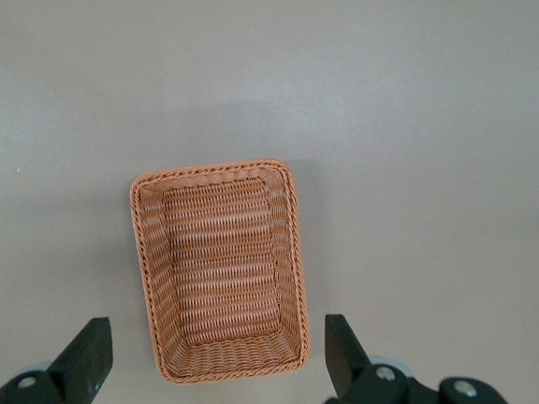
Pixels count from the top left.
Do you know how wide the basket @ (216, 226) is? Answer in cm. Roughly is fine.
approx. 24 cm

How far from the camera would you say the basket @ (216, 226) is? Answer in cm. Roughly is fine.
approx. 59 cm

